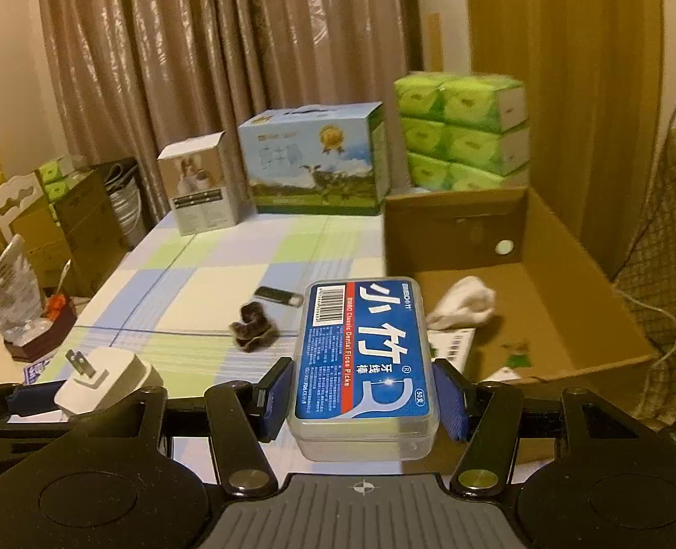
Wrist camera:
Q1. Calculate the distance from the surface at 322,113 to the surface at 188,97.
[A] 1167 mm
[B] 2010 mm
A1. A

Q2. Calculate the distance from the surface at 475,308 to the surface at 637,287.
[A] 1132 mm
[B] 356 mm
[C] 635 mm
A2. C

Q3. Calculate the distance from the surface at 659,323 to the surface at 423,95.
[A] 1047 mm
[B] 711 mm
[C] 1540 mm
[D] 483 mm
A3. B

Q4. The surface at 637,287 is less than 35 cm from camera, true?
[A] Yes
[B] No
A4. B

